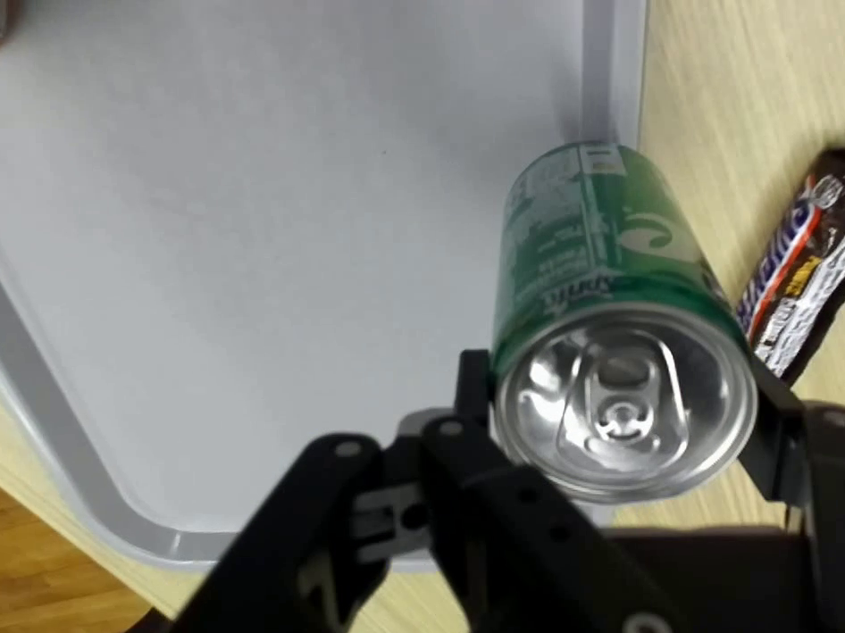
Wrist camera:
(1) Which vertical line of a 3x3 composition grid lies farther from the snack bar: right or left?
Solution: left
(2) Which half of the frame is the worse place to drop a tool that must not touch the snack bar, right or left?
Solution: right
